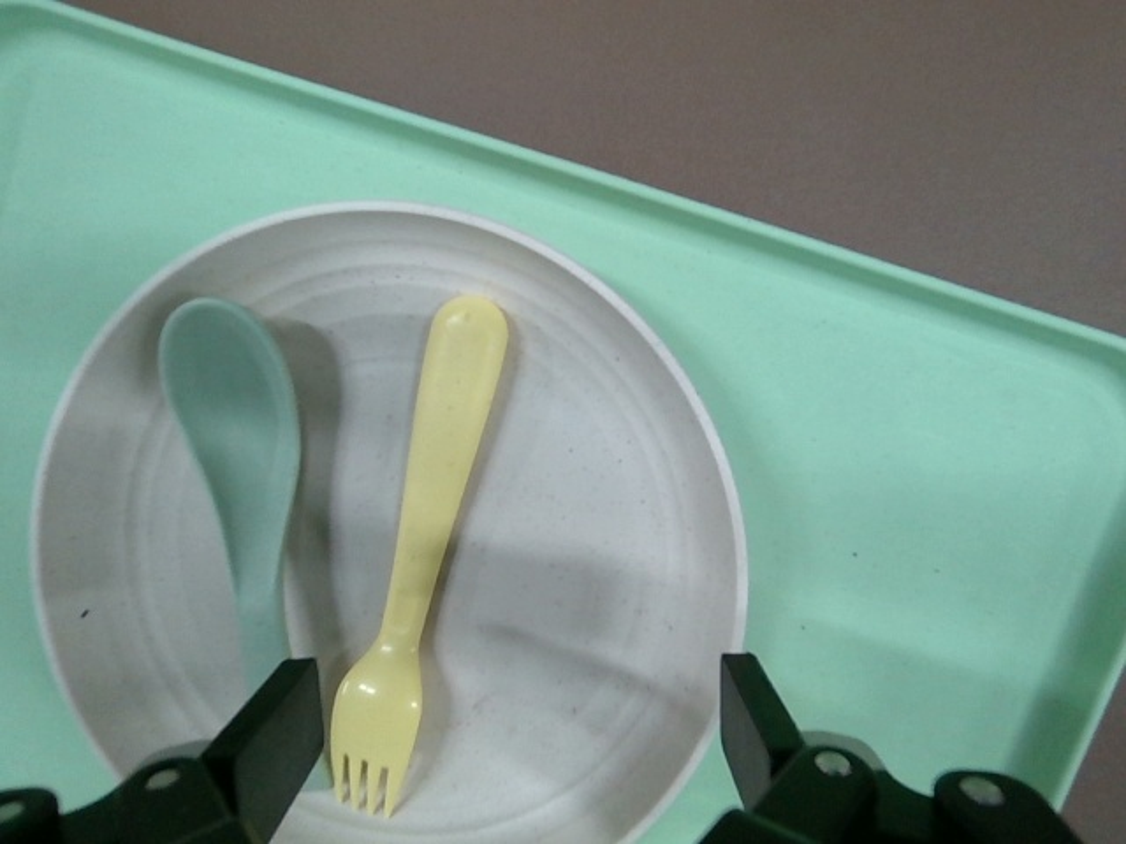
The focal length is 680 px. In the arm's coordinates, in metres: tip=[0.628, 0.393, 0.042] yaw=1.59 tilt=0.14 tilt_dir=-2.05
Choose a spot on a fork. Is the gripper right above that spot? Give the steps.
Fork: at (377, 711)
Going straight down, the gripper lands at: (543, 625)
Offset right in the picture ≈ -0.047 m
Offset up in the picture ≈ -0.023 m
Picture right, in the arm's axes = (cos(yaw), sin(yaw)) = (cos(1.59), sin(1.59)) = (-0.019, 1.000)
Picture up, in the arm's axes = (-sin(yaw), cos(yaw)) = (-1.000, -0.019)
Move = offset right × picture right + offset up × picture up = -0.047 × (-0.019, 1.000) + (-0.023) × (-1.000, -0.019) = (0.024, -0.047) m
New position = tip + move = (0.628, 0.393) + (0.024, -0.047) = (0.652, 0.346) m
Length of the move = √(0.024² + (-0.047)²) = 0.053 m
Lined up (within 0.02 m)? 0.053 ≥ 0.02, so no
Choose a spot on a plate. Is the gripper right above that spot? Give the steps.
Plate: at (588, 611)
Going straight down, the gripper lands at: (543, 625)
Offset right in the picture ≈ 0.013 m
Offset up in the picture ≈ 0.005 m
Picture right, in the arm's axes = (cos(yaw), sin(yaw)) = (cos(1.59), sin(1.59)) = (-0.019, 1.000)
Picture up, in the arm's axes = (-sin(yaw), cos(yaw)) = (-1.000, -0.019)
Move = offset right × picture right + offset up × picture up = 0.013 × (-0.019, 1.000) + 0.005 × (-1.000, -0.019) = (-0.005, 0.013) m
New position = tip + move = (0.628, 0.393) + (-0.005, 0.013) = (0.623, 0.406) m
Length of the move = √((-0.005)² + 0.013²) = 0.014 m
Lined up (within 0.02 m)? 0.014 < 0.02, so yes
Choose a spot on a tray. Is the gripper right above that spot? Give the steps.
Tray: at (921, 429)
Going straight down, the gripper lands at: (543, 625)
Offset right in the picture ≈ 0.105 m
Offset up in the picture ≈ 0.055 m
Picture right, in the arm's axes = (cos(yaw), sin(yaw)) = (cos(1.59), sin(1.59)) = (-0.019, 1.000)
Picture up, in the arm's axes = (-sin(yaw), cos(yaw)) = (-1.000, -0.019)
Move = offset right × picture right + offset up × picture up = 0.105 × (-0.019, 1.000) + 0.055 × (-1.000, -0.019) = (-0.057, 0.104) m
New position = tip + move = (0.628, 0.393) + (-0.057, 0.104) = (0.571, 0.497) m
Length of the move = √((-0.057)² + 0.104²) = 0.119 m
Lined up (within 0.02 m)? 0.119 ≥ 0.02, so no
